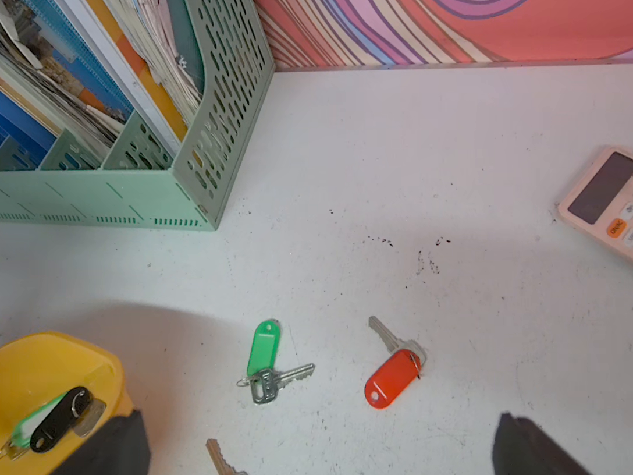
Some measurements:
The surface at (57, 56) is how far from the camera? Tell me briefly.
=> From the lens, the surface at (57, 56) is about 37.2 centimeters away.
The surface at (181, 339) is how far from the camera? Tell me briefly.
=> From the lens, the surface at (181, 339) is about 36.6 centimeters away.
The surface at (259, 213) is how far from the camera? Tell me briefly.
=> From the lens, the surface at (259, 213) is about 41.7 centimeters away.
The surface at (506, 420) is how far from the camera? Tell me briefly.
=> From the lens, the surface at (506, 420) is about 9.3 centimeters away.
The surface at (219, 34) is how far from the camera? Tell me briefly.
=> From the lens, the surface at (219, 34) is about 41.3 centimeters away.
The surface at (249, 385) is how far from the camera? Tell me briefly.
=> From the lens, the surface at (249, 385) is about 32.5 centimeters away.
